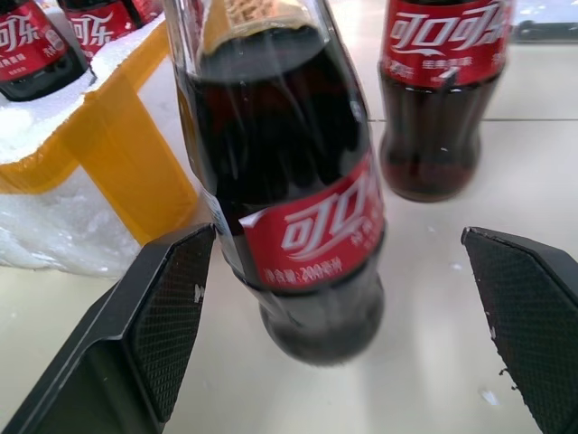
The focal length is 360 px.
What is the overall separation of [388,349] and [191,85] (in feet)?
0.449

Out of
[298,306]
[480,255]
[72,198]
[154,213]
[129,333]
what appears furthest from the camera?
[154,213]

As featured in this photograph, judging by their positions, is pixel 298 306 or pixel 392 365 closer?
pixel 298 306

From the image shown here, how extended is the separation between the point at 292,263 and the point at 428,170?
0.431ft

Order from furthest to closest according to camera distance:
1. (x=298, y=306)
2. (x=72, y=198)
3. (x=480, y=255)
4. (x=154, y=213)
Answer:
1. (x=154, y=213)
2. (x=72, y=198)
3. (x=298, y=306)
4. (x=480, y=255)

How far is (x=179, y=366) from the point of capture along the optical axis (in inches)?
2.91

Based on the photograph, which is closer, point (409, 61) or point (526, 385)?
point (526, 385)

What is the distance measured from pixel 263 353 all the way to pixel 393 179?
124mm

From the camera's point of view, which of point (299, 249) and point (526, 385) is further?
point (299, 249)

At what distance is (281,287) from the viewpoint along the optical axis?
108 mm

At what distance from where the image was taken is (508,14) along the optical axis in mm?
148

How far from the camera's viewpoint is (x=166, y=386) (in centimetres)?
6.9

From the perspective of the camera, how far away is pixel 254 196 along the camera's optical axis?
0.089m

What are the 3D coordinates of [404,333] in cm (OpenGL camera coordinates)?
(5.5, -5.3, -16.3)

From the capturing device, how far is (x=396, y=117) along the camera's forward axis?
189 millimetres

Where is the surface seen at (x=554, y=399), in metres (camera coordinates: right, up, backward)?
(0.051, -0.034, -0.066)

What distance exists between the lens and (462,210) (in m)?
0.200

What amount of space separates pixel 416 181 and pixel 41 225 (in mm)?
198

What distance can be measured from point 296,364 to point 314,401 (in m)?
0.017

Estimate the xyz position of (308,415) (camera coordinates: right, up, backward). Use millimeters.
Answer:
(10, -84, -149)

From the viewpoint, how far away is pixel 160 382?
66 mm

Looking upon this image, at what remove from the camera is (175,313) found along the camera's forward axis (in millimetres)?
73

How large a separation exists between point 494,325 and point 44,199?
0.165 metres
